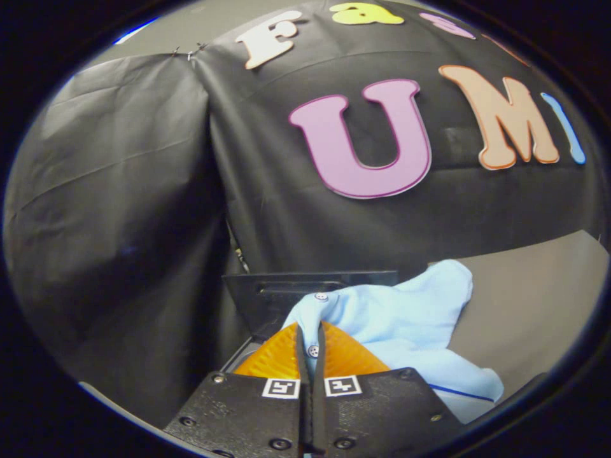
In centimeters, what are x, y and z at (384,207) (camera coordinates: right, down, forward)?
(16.5, -5.3, 41.5)

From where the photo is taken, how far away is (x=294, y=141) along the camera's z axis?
433 millimetres

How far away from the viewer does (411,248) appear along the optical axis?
0.42 m

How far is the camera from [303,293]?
297mm

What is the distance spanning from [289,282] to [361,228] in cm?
22.9

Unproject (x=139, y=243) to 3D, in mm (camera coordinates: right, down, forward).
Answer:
(-318, 28, 303)

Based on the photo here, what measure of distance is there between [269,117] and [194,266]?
0.43m

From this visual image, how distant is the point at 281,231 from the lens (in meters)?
0.52

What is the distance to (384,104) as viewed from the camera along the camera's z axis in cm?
32.3

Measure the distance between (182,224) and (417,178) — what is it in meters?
0.50

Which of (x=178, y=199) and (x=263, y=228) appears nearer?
(x=178, y=199)

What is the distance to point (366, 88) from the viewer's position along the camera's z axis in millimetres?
319

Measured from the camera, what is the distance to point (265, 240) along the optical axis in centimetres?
52.0

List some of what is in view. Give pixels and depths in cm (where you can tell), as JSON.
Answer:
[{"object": "grey desk", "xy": [537, 305]}, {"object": "dark flat panel", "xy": [282, 289], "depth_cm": 31.4}, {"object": "light blue shirt", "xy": [403, 324]}]

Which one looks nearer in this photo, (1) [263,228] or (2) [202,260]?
(2) [202,260]

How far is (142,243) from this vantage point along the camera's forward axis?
1.014 ft

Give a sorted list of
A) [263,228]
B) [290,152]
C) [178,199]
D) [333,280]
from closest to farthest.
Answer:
[333,280]
[178,199]
[290,152]
[263,228]

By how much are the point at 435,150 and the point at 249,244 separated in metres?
0.49
